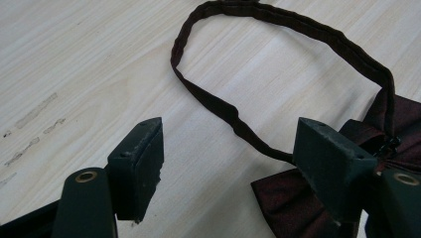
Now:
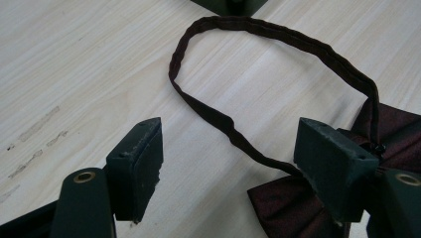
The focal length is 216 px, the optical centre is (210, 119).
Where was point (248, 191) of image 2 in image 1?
[252, 184]
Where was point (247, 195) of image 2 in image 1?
[251, 188]
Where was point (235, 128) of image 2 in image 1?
[240, 118]
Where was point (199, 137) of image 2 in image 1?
[201, 127]
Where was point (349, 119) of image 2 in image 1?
[359, 110]
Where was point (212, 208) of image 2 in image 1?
[215, 200]
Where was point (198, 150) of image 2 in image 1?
[200, 140]
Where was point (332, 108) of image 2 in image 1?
[341, 99]
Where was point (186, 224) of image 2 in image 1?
[187, 216]
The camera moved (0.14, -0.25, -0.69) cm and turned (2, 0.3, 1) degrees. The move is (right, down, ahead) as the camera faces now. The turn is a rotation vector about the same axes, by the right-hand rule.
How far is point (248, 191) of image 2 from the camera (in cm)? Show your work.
Match in image 1: (252, 184)
Lens distortion: small
With the camera's turn undone = (252, 184) rotated by (-2, -0.3, -1) degrees = (252, 191)
Disparity in x = 252 - 248 = 4 px, too small to triangulate
Depth by eye ~ 13.8 cm
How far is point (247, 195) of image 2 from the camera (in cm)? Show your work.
Match in image 1: (251, 188)
Lens distortion: small
With the camera's turn undone = (251, 188) rotated by (-2, -0.3, -1) degrees = (252, 196)
Disparity in x = 252 - 247 = 5 px, too small to triangulate
Depth by eye ~ 14.1 cm
